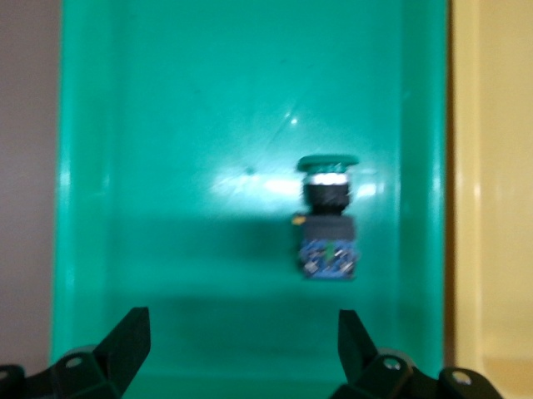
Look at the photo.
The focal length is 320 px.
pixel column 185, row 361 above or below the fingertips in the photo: below
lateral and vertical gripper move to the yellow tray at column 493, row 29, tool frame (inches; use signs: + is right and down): [7, -7]
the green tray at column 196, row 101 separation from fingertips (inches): 6
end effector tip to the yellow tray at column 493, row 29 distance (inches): 10
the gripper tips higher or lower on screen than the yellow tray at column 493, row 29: lower
